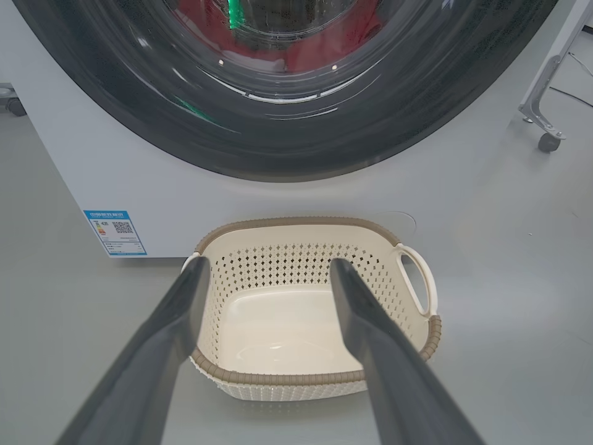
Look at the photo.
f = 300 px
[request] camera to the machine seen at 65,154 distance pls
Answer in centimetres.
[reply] 30.3 centimetres
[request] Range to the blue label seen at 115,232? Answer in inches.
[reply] 15.3 inches
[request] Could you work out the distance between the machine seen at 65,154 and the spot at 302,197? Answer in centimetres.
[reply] 27.6 centimetres
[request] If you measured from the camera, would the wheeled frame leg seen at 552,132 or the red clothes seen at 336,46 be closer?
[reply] The red clothes
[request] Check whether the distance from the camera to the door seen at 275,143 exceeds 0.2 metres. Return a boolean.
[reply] True
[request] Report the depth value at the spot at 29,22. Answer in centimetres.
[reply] 21.2 centimetres
